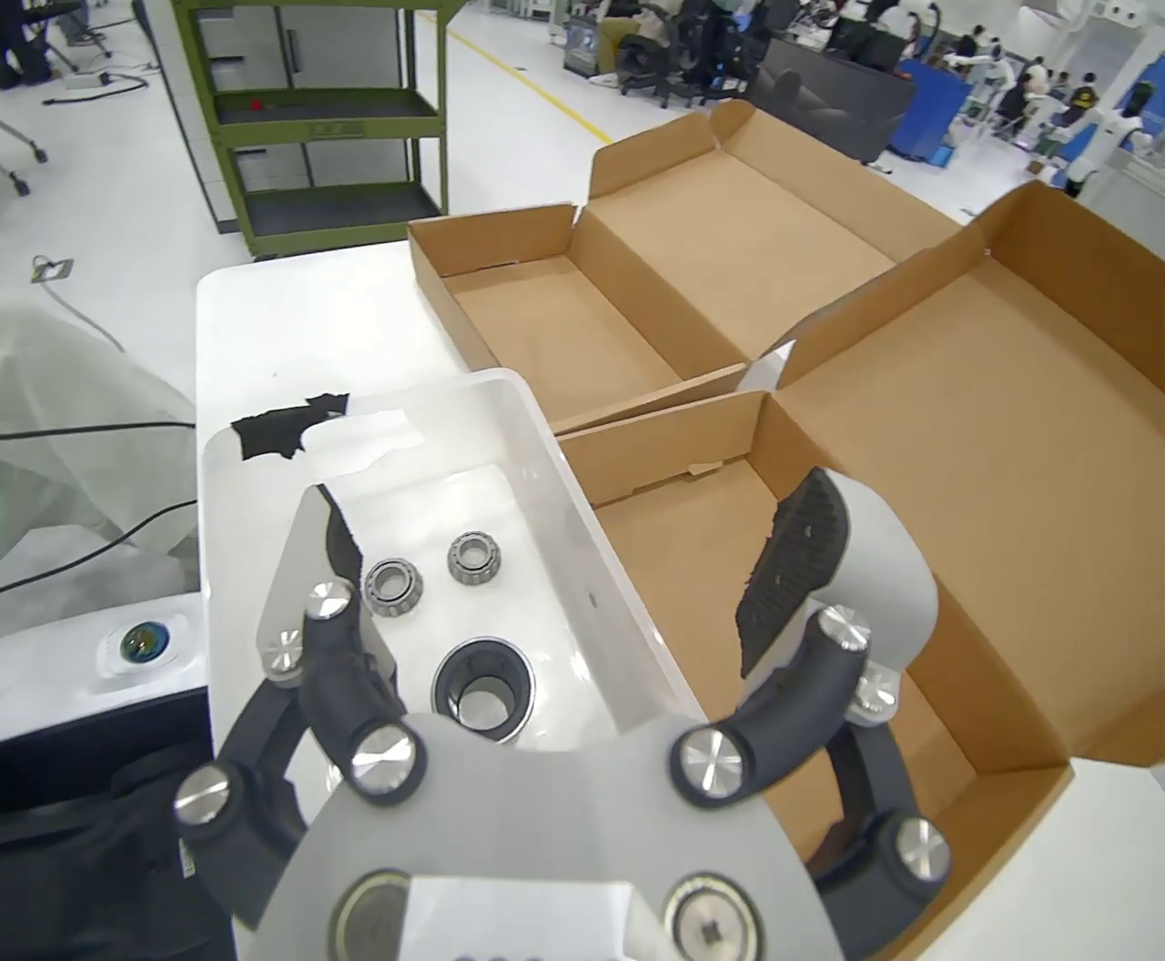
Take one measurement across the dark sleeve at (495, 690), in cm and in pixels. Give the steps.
Actual size ≈ 5.1 cm
Edge pixels: (442, 663), (531, 708)
Size in pixels = √((531 − 442)² + (708 − 663)²) = 100 px
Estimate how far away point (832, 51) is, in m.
2.326
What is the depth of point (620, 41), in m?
2.948
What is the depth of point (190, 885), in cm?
41.6
